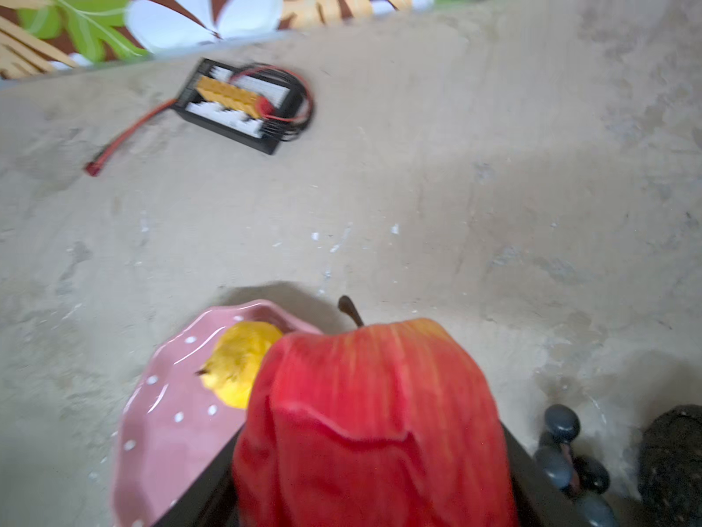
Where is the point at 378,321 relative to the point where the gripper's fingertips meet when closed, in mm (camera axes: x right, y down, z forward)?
(17, -8, 137)

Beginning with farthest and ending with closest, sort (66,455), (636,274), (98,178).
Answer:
(98,178) > (66,455) > (636,274)

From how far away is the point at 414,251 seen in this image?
0.240 metres

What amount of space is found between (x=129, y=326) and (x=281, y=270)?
0.160 metres

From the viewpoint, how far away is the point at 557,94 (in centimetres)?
24.4

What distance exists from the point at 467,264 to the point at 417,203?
0.210ft

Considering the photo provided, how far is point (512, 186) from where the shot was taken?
0.766 ft

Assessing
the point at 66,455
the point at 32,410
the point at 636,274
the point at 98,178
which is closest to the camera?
the point at 636,274

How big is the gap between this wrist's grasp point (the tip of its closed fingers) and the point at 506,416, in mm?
147

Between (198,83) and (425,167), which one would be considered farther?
(198,83)

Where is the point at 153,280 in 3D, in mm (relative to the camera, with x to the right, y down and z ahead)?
(-194, 16, 301)

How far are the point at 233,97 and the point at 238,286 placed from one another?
18.2 cm

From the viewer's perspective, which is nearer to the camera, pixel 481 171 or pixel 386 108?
pixel 481 171

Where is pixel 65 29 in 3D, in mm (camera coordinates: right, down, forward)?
(-389, -297, 421)

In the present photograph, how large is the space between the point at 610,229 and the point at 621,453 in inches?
5.41

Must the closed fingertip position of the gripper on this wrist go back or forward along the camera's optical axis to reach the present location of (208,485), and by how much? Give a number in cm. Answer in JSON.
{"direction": "back", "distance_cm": 3.0}

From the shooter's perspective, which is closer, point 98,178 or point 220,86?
point 220,86

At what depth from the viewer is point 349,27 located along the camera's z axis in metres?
0.328

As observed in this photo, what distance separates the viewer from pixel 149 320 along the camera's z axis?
289 mm

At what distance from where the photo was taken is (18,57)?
0.475 meters

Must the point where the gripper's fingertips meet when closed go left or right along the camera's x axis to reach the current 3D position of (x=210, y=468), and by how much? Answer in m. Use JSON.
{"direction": "left", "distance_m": 0.037}

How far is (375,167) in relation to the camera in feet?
0.887

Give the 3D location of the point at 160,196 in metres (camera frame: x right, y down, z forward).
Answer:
(-0.204, -0.068, 0.329)

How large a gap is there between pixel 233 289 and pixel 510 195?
0.250 meters

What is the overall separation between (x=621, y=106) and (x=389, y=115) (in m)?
0.189

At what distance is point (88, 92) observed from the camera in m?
0.416

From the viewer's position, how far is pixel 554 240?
0.214m
